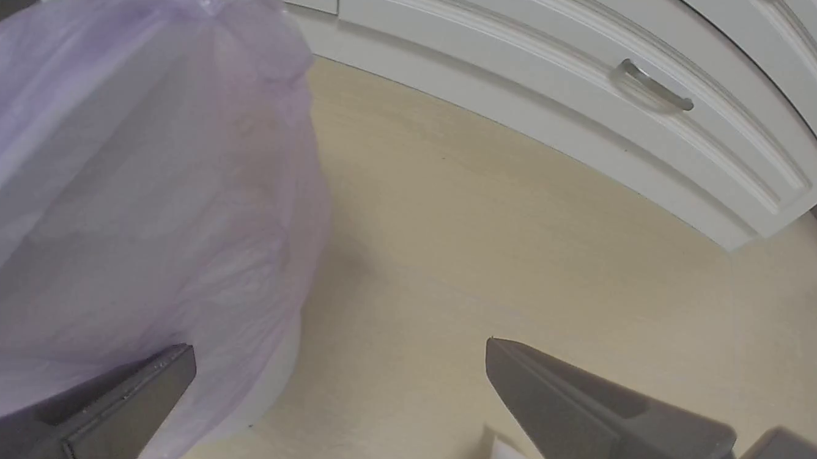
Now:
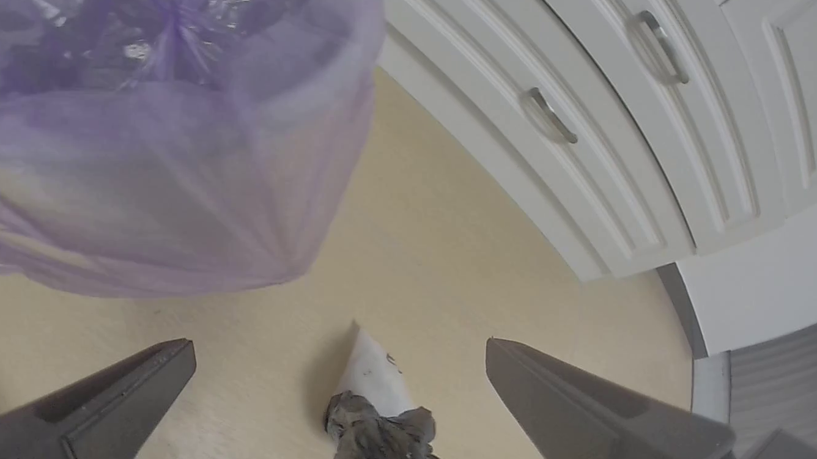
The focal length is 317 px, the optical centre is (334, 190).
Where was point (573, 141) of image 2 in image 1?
[688, 107]
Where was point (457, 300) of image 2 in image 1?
[602, 352]
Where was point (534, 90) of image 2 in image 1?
[626, 62]
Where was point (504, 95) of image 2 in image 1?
[592, 81]
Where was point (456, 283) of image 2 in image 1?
[598, 332]
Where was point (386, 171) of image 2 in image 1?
[482, 227]
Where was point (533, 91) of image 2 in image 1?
[624, 64]
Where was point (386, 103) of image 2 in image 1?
[457, 138]
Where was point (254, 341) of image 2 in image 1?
out of view
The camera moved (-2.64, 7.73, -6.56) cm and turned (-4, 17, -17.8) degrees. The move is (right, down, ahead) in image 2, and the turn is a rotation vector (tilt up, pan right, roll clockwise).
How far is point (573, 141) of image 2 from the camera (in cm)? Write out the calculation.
In image 1: (688, 107)
Lens distortion: too large to triangulate
Depth by eye: about 40.6 cm
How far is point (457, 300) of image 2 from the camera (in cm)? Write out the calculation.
In image 1: (602, 352)
Lens distortion: too large to triangulate
Depth by eye: about 41.1 cm
